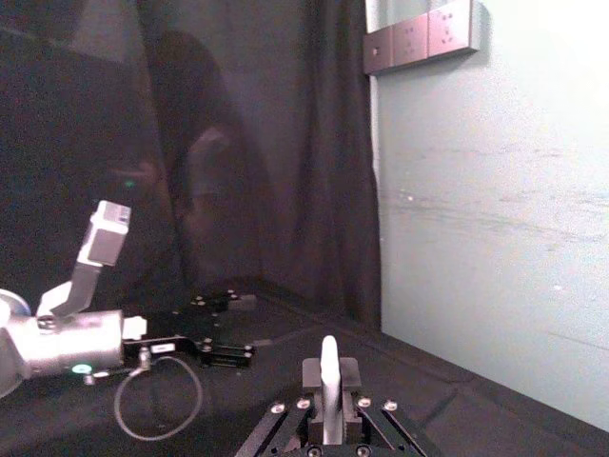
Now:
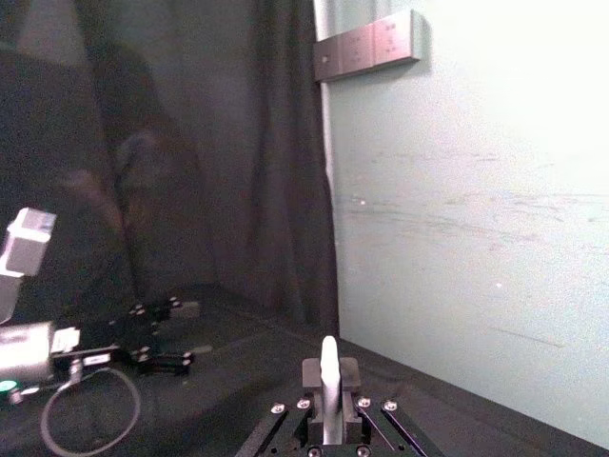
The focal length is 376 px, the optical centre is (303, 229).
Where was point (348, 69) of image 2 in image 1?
[400, 61]
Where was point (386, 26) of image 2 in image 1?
[442, 15]
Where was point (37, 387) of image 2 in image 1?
[108, 372]
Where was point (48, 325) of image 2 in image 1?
[118, 313]
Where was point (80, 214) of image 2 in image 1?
[135, 206]
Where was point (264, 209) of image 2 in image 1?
[309, 204]
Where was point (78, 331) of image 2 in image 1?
[145, 320]
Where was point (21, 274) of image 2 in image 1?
[101, 264]
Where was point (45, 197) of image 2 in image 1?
[102, 188]
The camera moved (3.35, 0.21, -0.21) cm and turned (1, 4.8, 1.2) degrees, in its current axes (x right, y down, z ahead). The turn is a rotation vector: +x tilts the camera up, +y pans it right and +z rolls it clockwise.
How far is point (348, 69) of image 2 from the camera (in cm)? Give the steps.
In image 1: (400, 61)
Lens distortion: small
Without the rotation = (400, 61) rotated by (-1, -4.8, -1.2) degrees = (363, 70)
Shift in x = 363 - 348 = 15 px
Pixels from centre = 363 - 303 = 60 px
Depth = (focal length * move right - pixels from centre * move ahead) / shift = (376 * 3.35 - 60 * (-0.21)) / 15 = (1259.6 - (-12.6)) / 15 = 1272.2 / 15 = 84.8 cm
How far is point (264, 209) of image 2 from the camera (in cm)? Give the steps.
In image 1: (309, 204)
Lens distortion: small
Without the rotation = (309, 204) rotated by (-1, -4.8, -1.2) degrees = (277, 211)
Shift in x = 277 - 264 = 13 px
Pixels from centre = 277 - 303 = -26 px
Depth = (focal length * move right - pixels from centre * move ahead) / shift = (376 * 3.35 - (-26) * (-0.21)) / 13 = (1259.6 - 5.46) / 13 = 1254.14 / 13 = 96.5 cm
